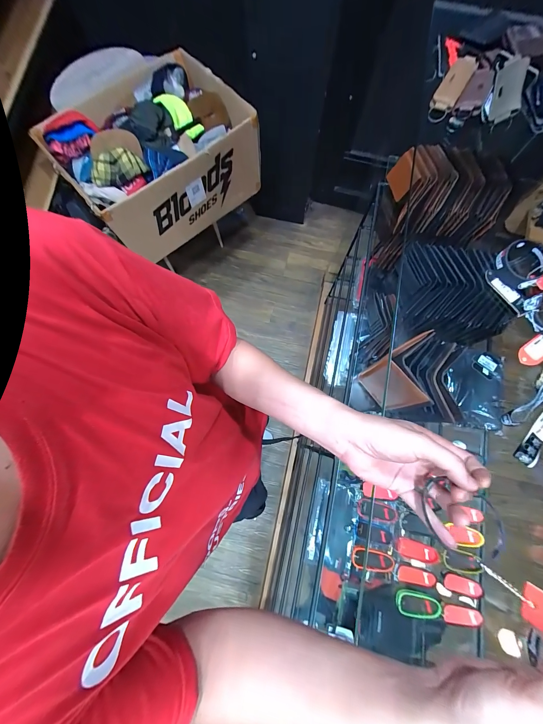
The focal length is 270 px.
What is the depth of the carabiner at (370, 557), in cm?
54.9
